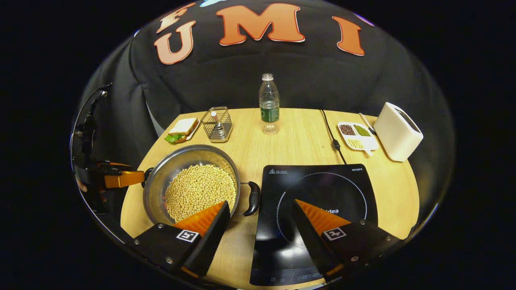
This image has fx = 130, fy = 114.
<question>To grasp the plastic bottle, what opening width is needed? [centimetres]</question>
<answer>Somewhere near 6 centimeters.</answer>
<question>What is the distance between the camera and the black cooktop? [centimetres]</question>
<answer>The depth is 23 centimeters.</answer>
